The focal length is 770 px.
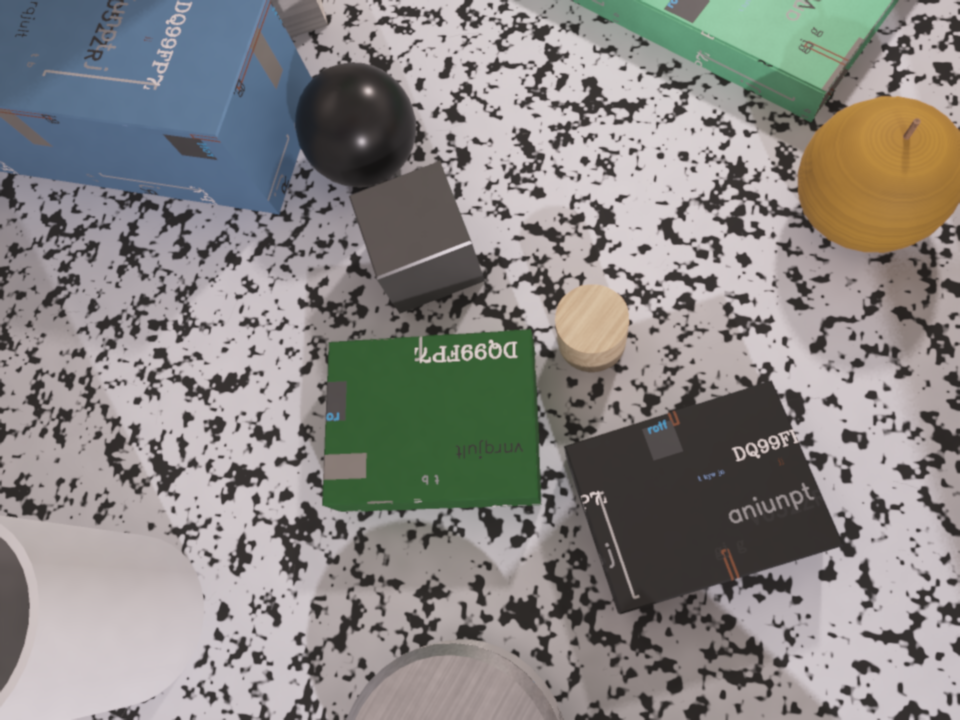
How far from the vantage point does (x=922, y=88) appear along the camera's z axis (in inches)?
14.35

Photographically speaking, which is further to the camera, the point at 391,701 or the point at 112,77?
the point at 112,77

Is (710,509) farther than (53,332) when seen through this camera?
No

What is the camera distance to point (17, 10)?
14.21 inches

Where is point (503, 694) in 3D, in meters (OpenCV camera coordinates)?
(0.009, 0.121, 0.279)

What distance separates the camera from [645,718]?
0.992 feet

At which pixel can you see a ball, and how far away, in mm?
(355, 124), 340 mm

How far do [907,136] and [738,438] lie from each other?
5.17 inches

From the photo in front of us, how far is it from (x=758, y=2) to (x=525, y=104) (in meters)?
0.118

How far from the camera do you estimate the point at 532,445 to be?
31.3cm

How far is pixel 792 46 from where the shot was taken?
0.355 metres

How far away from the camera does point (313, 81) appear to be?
1.148ft

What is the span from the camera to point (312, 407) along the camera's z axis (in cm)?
35.9

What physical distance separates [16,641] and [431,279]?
229 millimetres

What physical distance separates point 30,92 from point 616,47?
10.93 inches

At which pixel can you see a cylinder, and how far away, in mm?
(592, 327), 322 mm

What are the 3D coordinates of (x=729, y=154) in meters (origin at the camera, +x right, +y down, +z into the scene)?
(0.119, -0.098, 0.368)

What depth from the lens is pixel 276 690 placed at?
1.064 feet
